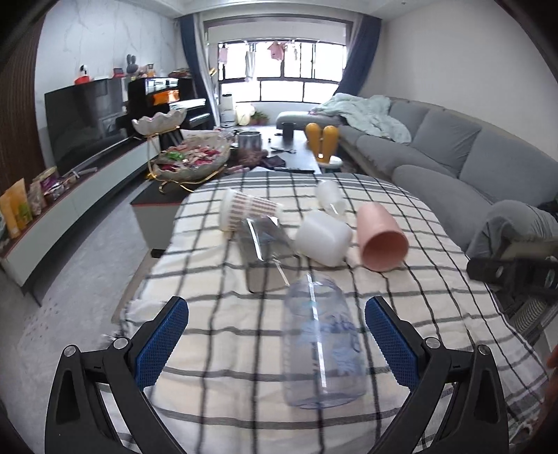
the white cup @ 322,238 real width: 7.0 cm
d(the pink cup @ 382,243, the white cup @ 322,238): 10.3 cm
